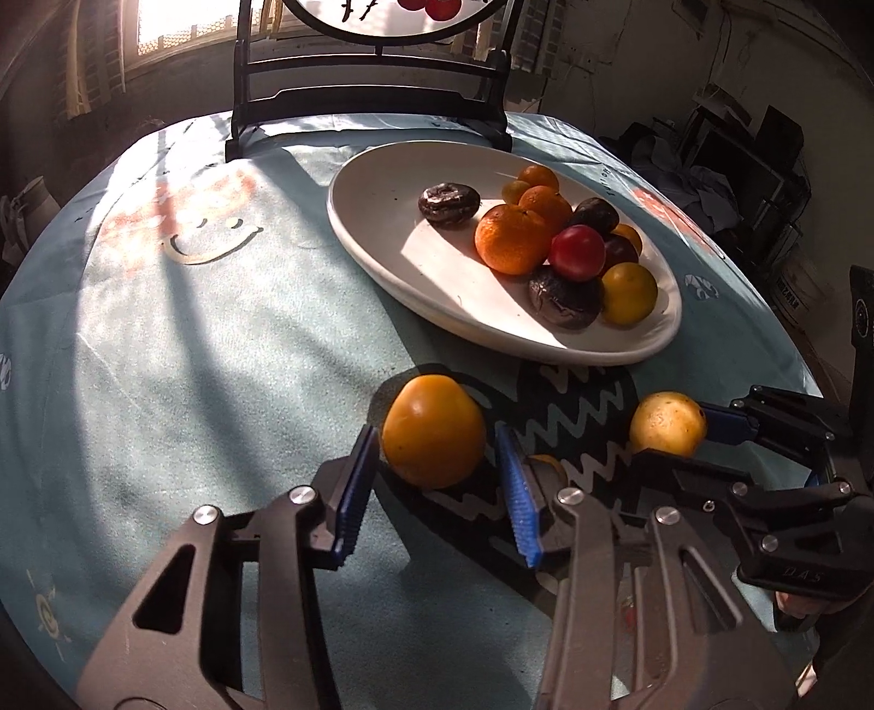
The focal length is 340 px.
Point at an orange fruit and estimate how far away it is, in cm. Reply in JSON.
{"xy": [435, 427], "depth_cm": 10.8}
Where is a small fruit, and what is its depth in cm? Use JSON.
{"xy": [578, 252], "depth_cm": 15.6}
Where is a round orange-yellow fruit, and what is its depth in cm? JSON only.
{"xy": [535, 173], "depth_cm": 26.1}
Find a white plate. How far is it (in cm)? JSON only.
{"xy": [435, 272], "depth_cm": 19.0}
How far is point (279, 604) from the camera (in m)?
0.043
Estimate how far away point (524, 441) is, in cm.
14.1
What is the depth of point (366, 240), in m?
0.182
